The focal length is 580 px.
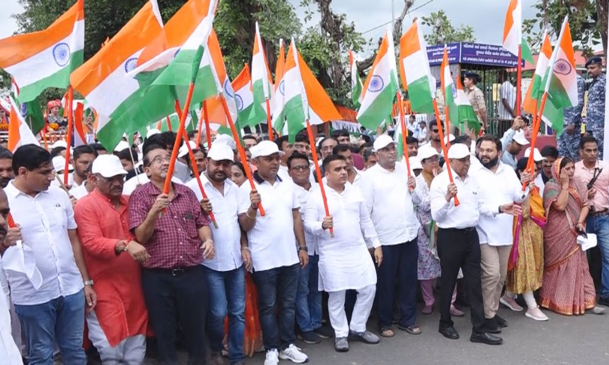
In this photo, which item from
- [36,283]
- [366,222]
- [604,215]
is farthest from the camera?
[604,215]

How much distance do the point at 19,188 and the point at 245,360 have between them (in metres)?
2.36

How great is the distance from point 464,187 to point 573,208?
1.61 m

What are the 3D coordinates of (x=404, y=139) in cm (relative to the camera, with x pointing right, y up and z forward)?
(103, 45, 602)

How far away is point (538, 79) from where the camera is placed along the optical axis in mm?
6090

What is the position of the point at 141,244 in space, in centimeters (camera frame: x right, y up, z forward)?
(-115, -44, 414)

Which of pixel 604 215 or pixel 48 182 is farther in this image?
pixel 604 215

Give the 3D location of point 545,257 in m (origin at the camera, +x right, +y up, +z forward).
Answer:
(2.59, -0.80, 6.30)

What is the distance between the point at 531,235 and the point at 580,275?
2.16ft

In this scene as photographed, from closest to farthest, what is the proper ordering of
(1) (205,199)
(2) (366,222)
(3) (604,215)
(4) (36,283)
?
(4) (36,283) < (1) (205,199) < (2) (366,222) < (3) (604,215)

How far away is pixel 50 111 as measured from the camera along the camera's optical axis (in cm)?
1508

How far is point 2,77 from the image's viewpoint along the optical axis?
57.9ft

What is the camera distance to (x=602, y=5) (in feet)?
30.1

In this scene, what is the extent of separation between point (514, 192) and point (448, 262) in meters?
0.96

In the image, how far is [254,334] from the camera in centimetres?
515

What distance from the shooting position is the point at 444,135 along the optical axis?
8430mm

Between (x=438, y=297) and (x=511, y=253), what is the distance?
1176 millimetres

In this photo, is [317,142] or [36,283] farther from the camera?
[317,142]

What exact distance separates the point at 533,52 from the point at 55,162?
851cm

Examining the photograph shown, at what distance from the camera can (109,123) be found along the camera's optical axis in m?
4.43

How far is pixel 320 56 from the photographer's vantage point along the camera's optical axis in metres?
12.0

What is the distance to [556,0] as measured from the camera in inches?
378

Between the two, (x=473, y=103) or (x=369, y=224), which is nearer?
(x=369, y=224)
